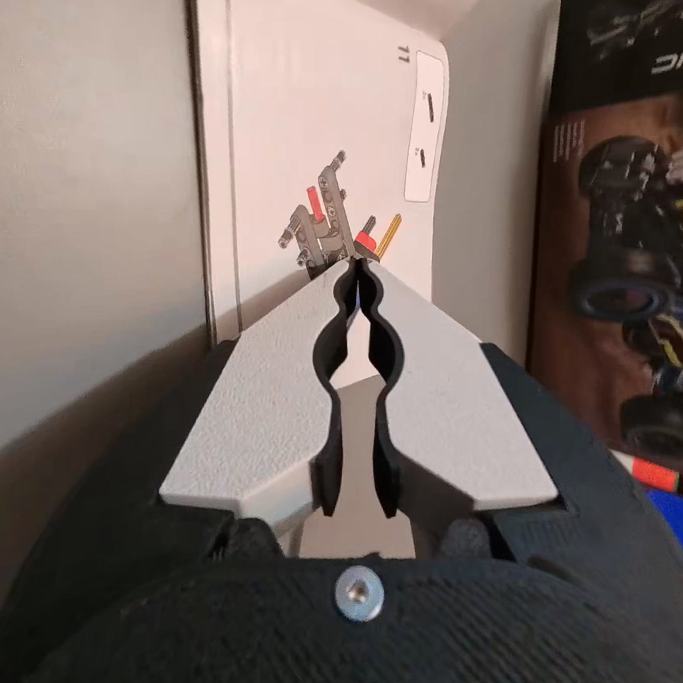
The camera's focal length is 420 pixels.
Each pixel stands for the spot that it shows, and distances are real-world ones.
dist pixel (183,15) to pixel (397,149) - 3.3 inches
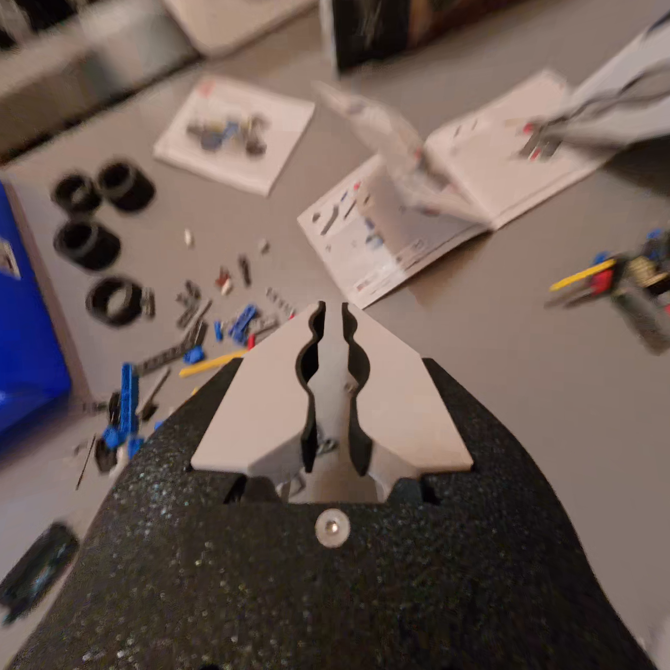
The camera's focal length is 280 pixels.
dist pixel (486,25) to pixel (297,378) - 16.0 inches
